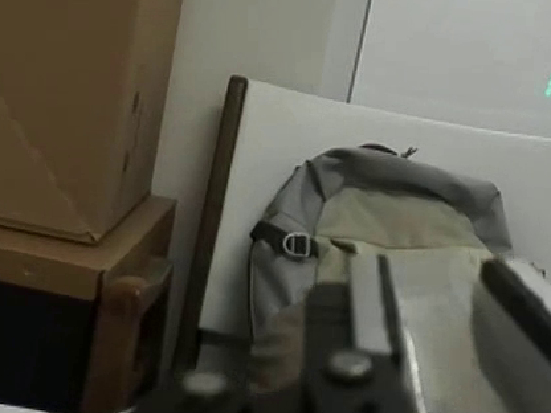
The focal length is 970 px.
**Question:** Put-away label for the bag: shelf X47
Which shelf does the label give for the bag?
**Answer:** Shelf X47

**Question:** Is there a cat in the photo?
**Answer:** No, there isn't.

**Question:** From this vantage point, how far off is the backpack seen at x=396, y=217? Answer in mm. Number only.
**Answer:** 1038

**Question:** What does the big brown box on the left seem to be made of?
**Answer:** It seems to be made of cardboard.

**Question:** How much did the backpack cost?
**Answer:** Can't tell from the photo.

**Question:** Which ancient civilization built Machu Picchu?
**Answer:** The Inca

